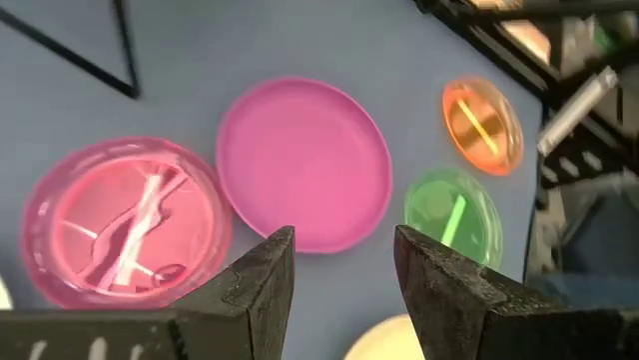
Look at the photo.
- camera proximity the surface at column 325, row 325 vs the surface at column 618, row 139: the surface at column 325, row 325
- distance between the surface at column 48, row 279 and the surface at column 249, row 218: 16 cm
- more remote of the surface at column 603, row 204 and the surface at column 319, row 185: the surface at column 603, row 204
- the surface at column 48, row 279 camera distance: 25 cm
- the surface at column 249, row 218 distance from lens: 31 cm
